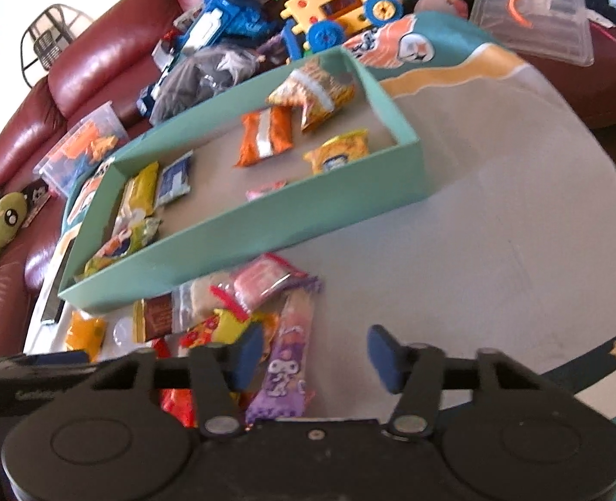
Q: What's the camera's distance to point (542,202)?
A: 195 millimeters.
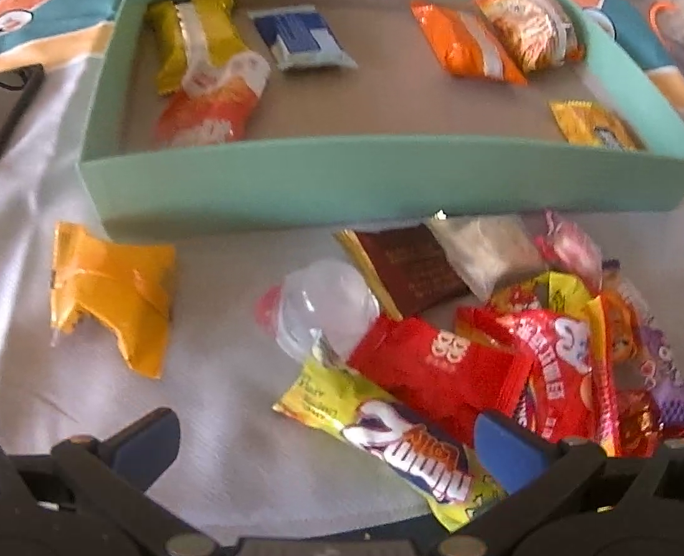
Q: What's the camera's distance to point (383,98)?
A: 283 millimeters.
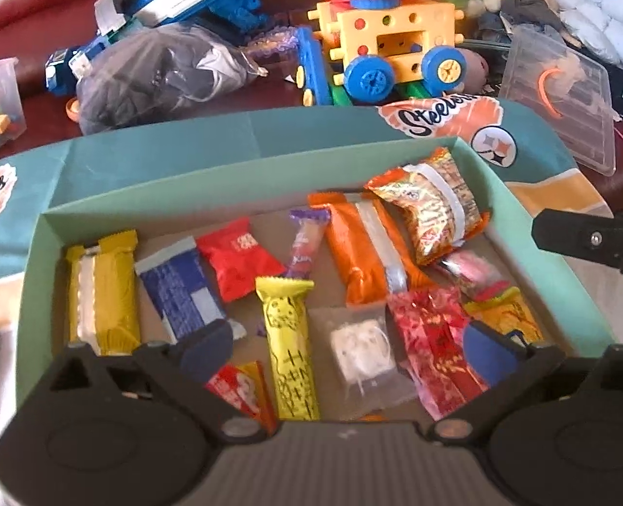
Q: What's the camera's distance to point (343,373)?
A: 207 millimeters.
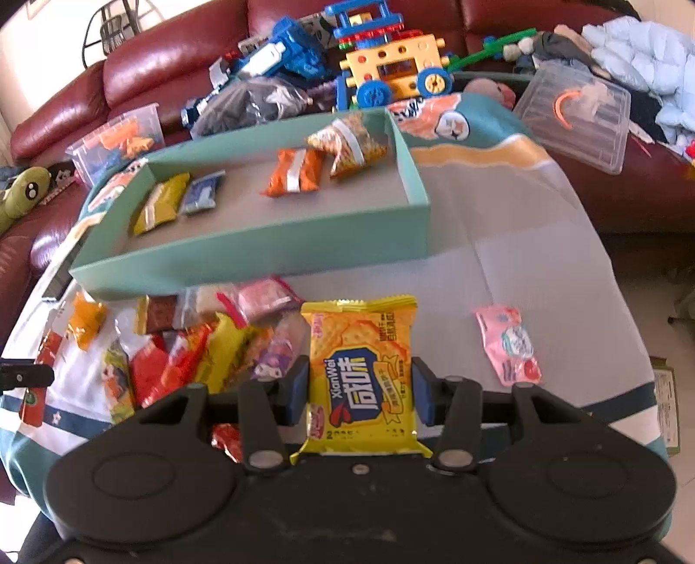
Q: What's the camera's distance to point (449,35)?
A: 772 millimeters.
